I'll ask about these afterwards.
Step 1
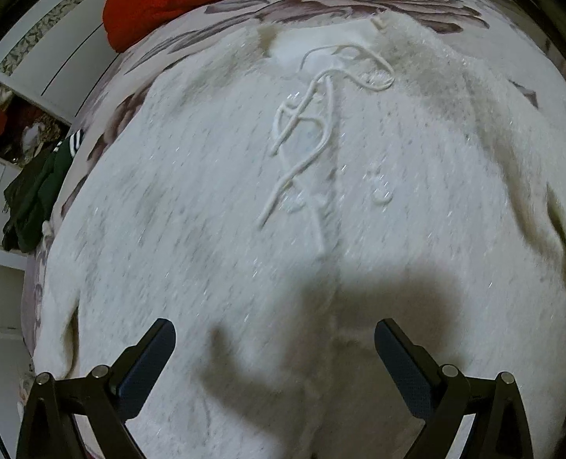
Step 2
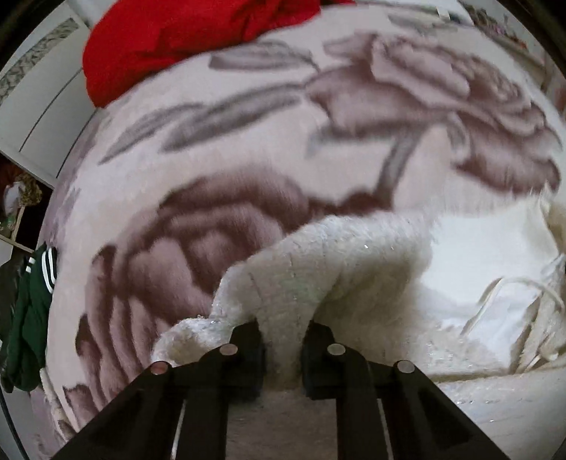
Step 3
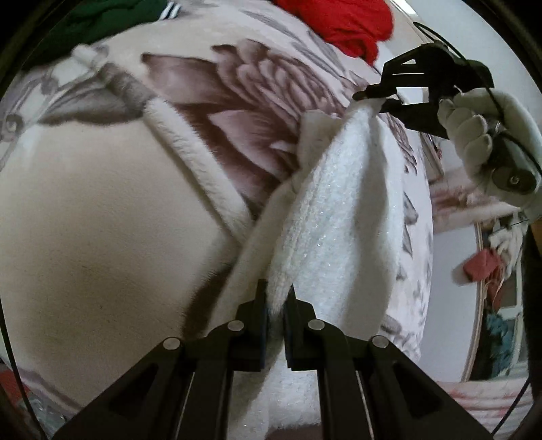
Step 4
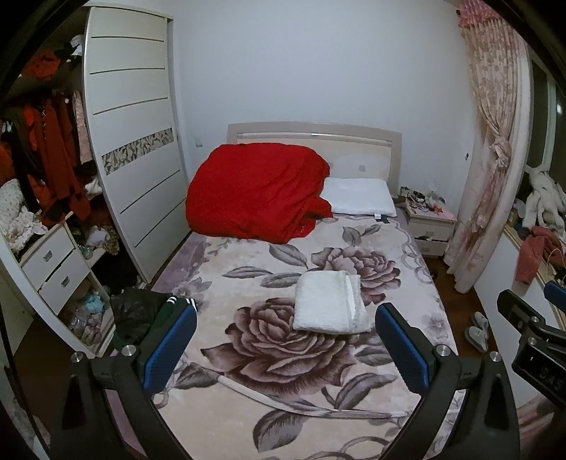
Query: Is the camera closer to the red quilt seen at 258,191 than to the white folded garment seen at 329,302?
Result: no
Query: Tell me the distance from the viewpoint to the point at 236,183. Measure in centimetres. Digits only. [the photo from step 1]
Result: 17.7
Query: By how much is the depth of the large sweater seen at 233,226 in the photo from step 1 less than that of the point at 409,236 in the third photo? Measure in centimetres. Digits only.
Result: 30.1
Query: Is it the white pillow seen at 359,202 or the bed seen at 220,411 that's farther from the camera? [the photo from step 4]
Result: white pillow
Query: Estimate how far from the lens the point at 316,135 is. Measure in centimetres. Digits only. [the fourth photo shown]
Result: 144.6
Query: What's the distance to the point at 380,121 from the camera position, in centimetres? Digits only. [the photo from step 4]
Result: 133.3
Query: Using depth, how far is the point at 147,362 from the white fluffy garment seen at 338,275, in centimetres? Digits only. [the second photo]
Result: 17.0
